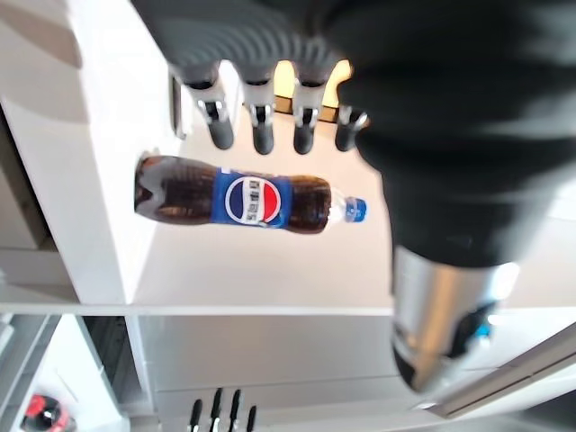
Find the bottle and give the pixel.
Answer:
(244, 198)

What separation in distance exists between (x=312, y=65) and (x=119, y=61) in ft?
0.482

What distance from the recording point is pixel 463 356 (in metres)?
0.082

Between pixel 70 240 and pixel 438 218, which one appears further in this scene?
pixel 70 240

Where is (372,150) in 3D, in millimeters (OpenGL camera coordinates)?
(18, 19, -66)

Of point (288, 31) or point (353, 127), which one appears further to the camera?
point (353, 127)

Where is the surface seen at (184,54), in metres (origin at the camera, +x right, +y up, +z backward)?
(-0.034, 0.054, -0.086)

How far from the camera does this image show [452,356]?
0.083m

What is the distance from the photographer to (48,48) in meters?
0.125

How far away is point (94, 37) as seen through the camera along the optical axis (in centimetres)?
14.0

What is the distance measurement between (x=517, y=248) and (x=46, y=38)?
0.631 ft

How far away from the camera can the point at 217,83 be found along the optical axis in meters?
0.128

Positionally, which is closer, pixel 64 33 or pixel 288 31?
pixel 288 31

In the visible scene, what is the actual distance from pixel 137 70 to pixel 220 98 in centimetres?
11.4

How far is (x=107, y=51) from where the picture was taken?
0.512 ft

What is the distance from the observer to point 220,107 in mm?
146

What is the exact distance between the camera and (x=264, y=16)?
2.61 inches
